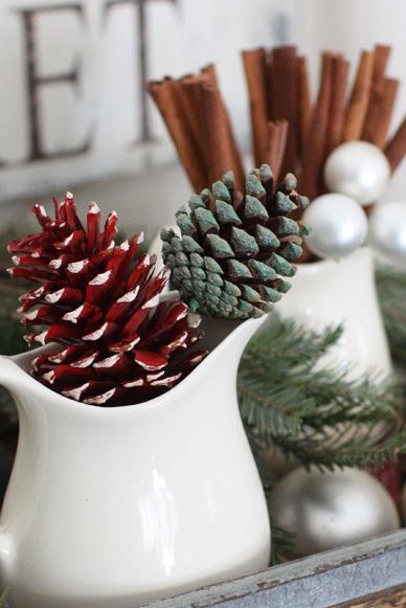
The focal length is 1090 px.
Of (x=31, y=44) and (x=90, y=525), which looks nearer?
(x=90, y=525)

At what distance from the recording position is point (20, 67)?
0.74 m

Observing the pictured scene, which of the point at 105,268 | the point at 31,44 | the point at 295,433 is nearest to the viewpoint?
the point at 105,268

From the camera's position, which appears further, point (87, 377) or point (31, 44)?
point (31, 44)

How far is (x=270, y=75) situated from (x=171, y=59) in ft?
0.76

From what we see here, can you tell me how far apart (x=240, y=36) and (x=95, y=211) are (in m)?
0.44

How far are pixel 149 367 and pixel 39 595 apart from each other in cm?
10

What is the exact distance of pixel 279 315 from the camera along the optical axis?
54 cm

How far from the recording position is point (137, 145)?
80cm

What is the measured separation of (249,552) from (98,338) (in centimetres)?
11

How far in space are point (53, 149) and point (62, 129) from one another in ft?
0.05

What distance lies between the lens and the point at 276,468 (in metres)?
0.55

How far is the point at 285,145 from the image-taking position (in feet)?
1.80

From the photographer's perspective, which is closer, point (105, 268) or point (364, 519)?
point (105, 268)

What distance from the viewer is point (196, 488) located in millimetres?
402

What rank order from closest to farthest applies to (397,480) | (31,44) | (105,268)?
1. (105,268)
2. (397,480)
3. (31,44)

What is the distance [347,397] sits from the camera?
502 mm

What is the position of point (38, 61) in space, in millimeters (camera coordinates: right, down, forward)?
(-111, -163, 749)

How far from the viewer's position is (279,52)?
21.9 inches

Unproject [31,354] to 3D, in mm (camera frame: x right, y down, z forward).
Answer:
(-64, 19, 407)

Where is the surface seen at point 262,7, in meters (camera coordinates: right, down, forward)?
(0.04, -0.22, 0.81)

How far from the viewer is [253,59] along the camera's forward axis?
565mm

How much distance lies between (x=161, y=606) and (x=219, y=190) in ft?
0.50
